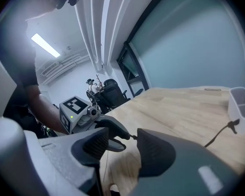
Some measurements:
The camera depth at the surface at <146, 97> is 63.3 cm.
The distance between the lens and the surface at <142, 89> is 112.7 cm.
Between the surface at <118, 50> and the surface at <108, 57>, the one that lies farther from the camera is the surface at <108, 57>.
In the comparison between the surface at <105, 76> and the surface at <160, 85>, the closer to the camera is the surface at <160, 85>.
The surface at <162, 83> appears at a camera distance of 106.1 cm.
